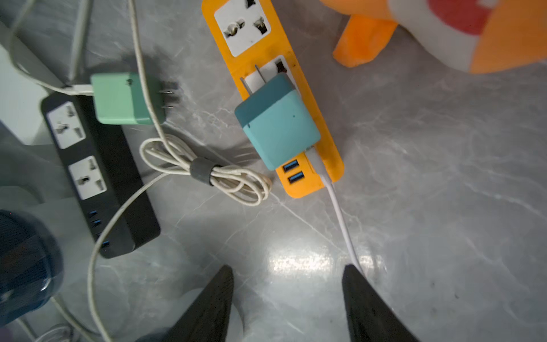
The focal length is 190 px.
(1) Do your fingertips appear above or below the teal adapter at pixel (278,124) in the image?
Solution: Below
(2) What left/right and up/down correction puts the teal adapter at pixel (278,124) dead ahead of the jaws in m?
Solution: Left: 0.003 m, up: 0.057 m
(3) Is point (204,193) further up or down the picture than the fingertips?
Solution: Up
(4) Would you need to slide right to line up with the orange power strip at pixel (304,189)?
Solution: Yes
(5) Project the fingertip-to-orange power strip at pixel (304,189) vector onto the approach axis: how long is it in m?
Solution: ~0.064 m
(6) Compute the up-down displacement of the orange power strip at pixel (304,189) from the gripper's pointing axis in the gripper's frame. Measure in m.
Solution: Up: 0.006 m
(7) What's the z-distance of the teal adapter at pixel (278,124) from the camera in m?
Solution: ~0.119 m
